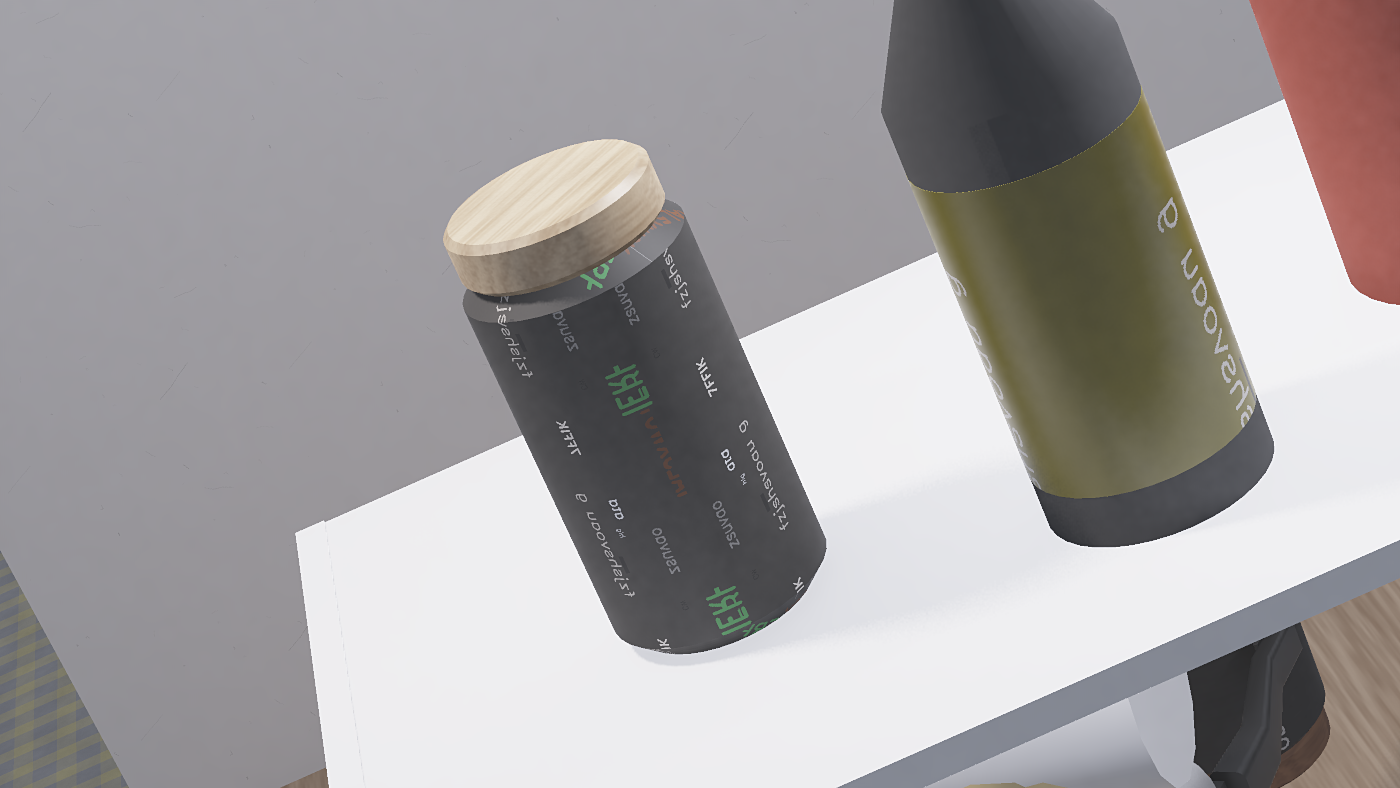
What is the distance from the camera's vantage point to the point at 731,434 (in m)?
0.94

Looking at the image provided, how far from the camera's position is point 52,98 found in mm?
2129

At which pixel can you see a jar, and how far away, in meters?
(635,397), 0.929 meters

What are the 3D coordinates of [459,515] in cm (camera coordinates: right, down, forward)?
(-7.1, 3.6, 110.2)

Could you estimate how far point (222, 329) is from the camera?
2195 mm

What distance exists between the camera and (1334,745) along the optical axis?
189.3 cm

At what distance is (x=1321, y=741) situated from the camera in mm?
1624

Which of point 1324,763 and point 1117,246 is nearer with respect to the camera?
point 1117,246

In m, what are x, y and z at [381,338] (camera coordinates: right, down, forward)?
(-0.190, -0.033, 2.213)

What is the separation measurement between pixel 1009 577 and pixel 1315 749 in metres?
0.72

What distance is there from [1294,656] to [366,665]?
2.100 feet

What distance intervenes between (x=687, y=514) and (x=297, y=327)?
128.3cm

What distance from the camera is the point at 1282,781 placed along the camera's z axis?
161.4 centimetres

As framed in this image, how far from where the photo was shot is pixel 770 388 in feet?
3.59

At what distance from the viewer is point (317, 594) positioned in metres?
1.09

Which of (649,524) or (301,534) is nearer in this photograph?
(649,524)

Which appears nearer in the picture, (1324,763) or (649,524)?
(649,524)

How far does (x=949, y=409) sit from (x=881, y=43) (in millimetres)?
1179
